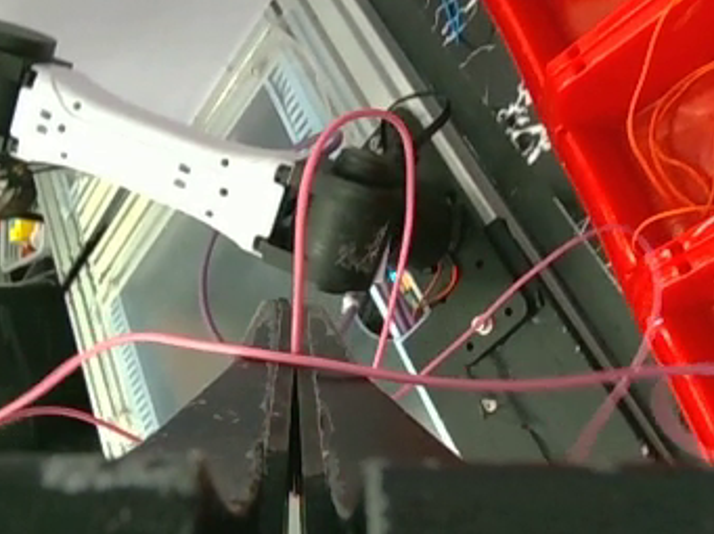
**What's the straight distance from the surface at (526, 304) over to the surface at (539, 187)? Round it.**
0.08 meters.

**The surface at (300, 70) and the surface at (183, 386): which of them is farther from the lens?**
The surface at (183, 386).

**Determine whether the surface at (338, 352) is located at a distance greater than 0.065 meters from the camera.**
Yes.

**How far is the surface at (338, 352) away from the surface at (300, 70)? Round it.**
0.66 meters.

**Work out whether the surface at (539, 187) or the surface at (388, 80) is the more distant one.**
The surface at (388, 80).

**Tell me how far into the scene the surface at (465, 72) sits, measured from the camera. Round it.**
0.60 meters.

